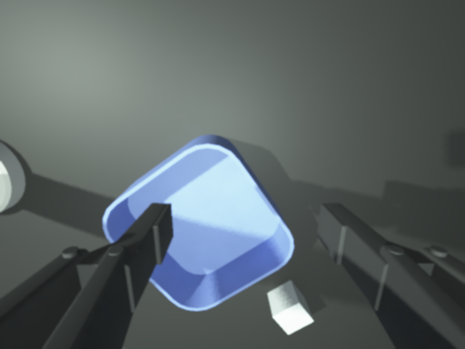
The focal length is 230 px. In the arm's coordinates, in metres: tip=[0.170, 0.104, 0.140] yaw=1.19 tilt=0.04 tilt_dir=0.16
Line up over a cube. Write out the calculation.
Cube: at (289, 307)
Going straight down, the gripper lands at: (235, 160)
Error right in the image ≈ 0.064 m
Error up in the image ≈ -0.169 m
Image right, in the arm's axes = (cos(yaw), sin(yaw)) = (cos(1.19), sin(1.19)) = (0.372, 0.928)
Image up, in the arm's axes = (-sin(yaw), cos(yaw)) = (-0.928, 0.372)
Move = error right · image right + error up · image up = 0.064 · (0.372, 0.928) + (-0.169) · (-0.928, 0.372) = (0.181, -0.003) m
Target = tip + move = (0.170, 0.104) + (0.181, -0.003) = (0.351, 0.101) m
Length of the move = √(0.181² + (-0.003)²) = 0.181 m
Lined up already (within 0.02 m)? 0.181 ≥ 0.02, so no
